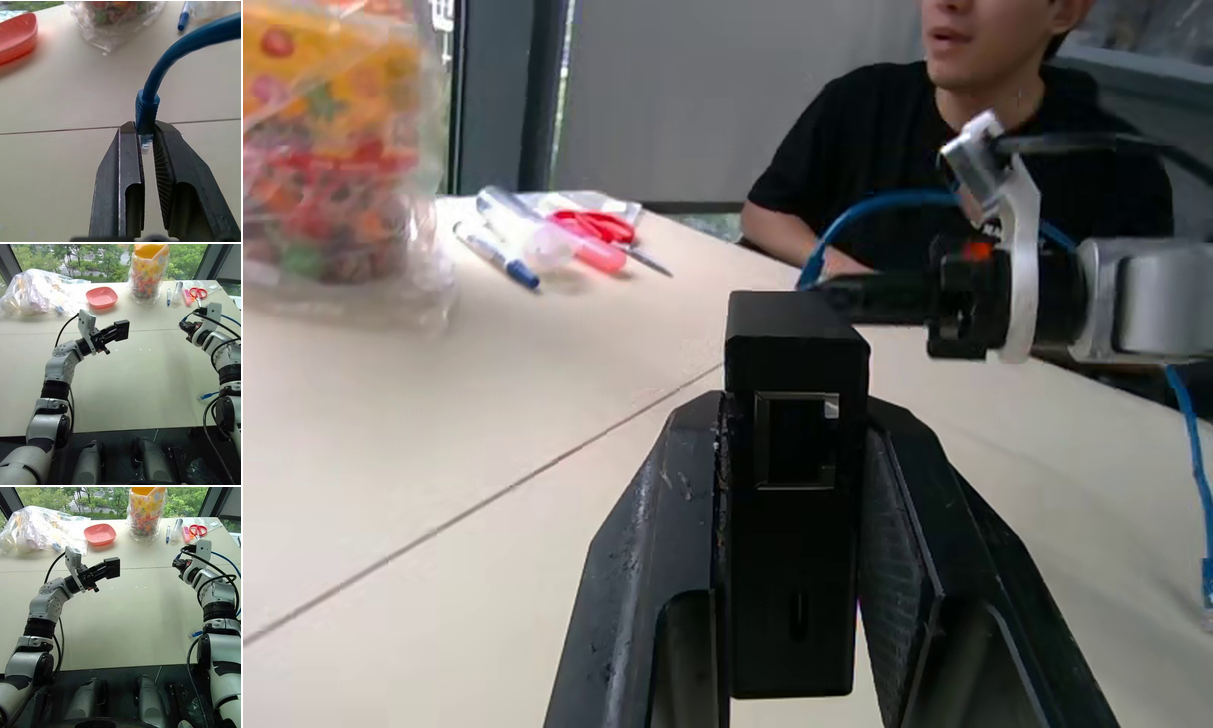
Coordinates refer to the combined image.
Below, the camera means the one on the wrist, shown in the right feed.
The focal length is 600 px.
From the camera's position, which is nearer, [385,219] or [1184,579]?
[1184,579]

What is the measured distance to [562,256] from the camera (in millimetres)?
518

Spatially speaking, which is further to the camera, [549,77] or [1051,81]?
[1051,81]

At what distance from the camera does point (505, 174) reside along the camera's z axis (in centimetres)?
71.2

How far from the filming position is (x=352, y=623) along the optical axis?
0.662ft

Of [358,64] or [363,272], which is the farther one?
[363,272]

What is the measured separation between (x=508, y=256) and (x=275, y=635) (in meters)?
0.37

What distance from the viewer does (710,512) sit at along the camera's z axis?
0.07m

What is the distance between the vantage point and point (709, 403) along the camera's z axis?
0.296 feet

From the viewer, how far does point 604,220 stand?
0.69 m

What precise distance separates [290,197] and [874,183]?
2.362ft

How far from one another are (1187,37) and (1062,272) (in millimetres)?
1259

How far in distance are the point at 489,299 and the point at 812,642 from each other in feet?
1.37

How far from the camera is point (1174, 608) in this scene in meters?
0.30

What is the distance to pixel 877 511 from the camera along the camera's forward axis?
0.252 feet

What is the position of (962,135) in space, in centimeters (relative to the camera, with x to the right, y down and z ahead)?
(10.8, -10.6, 27.5)

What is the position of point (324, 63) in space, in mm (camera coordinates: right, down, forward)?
(-224, -169, 331)

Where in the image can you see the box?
[796, 503]
